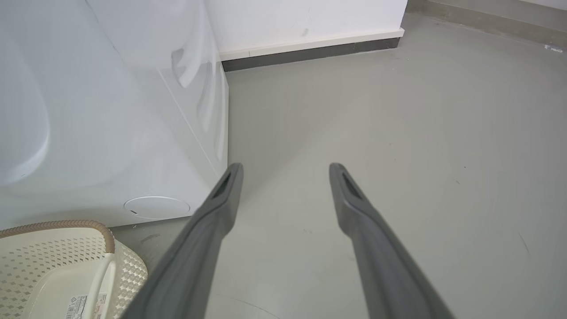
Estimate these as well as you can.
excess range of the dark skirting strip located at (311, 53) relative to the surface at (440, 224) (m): 0.383
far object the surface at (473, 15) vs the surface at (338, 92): surface at (473, 15)
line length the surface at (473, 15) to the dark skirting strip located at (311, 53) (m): 0.780
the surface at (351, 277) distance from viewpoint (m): 0.408
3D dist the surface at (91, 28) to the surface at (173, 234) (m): 0.415
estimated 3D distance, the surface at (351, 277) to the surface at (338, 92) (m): 0.551
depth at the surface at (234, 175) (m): 0.098
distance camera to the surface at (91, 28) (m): 0.169
